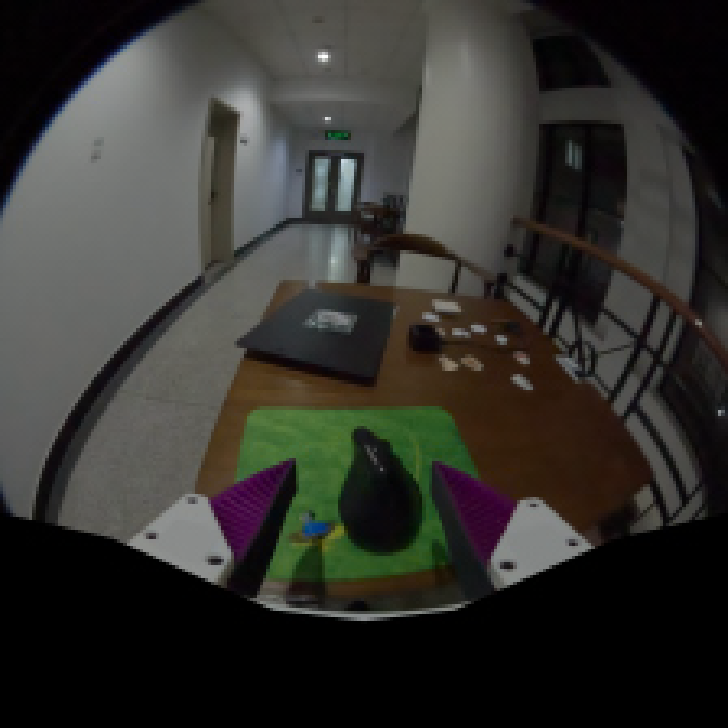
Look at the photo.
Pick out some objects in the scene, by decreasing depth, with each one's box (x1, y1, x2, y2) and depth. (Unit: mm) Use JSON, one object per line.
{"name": "wooden chair", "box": [351, 234, 497, 296], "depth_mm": 1078}
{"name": "small white piece", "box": [432, 299, 462, 315], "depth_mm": 643}
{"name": "black laptop", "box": [237, 289, 396, 384], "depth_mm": 483}
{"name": "small black box", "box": [410, 325, 442, 351], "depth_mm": 481}
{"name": "small white piece", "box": [439, 354, 458, 370], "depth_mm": 475}
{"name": "green mouse pad", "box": [237, 406, 478, 582], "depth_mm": 306}
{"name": "small white piece", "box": [488, 497, 592, 588], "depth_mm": 72}
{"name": "small white piece", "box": [127, 494, 234, 585], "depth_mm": 68}

